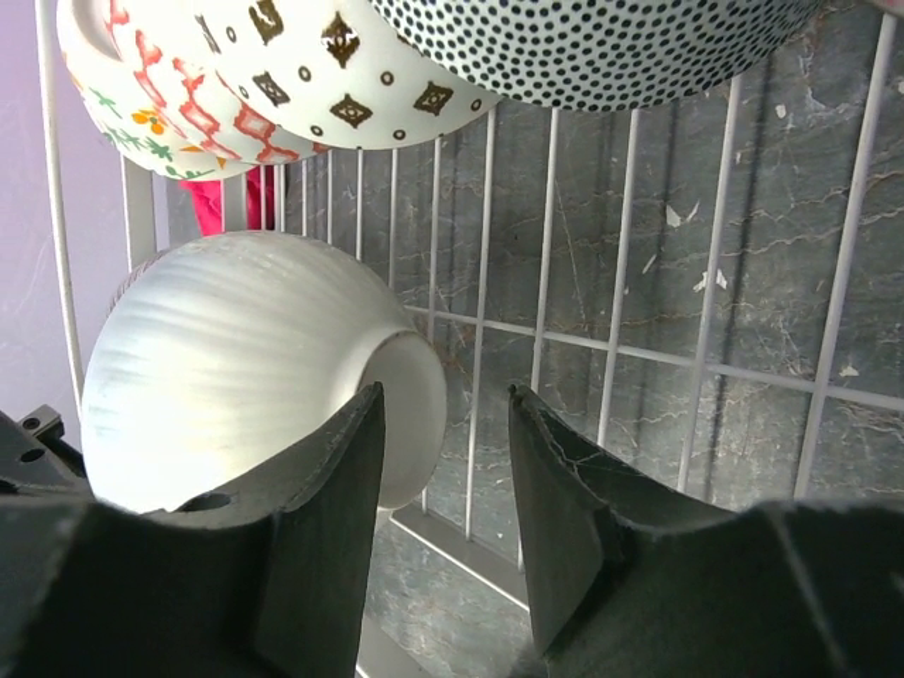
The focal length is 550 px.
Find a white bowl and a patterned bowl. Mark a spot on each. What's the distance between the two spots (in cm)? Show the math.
White bowl: pixel (243, 338), depth ≈ 14.3 cm
Patterned bowl: pixel (120, 109), depth ≈ 23.9 cm
Difference across the image ≈ 13.6 cm
Depth difference = 23.9 - 14.3 = 9.6 cm
Distance = √(difference across the image² + depth difference²) = √(13.6² + 9.6²) = 16.6 cm
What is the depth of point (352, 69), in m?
0.136
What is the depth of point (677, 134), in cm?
18.1
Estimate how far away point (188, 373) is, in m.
0.136
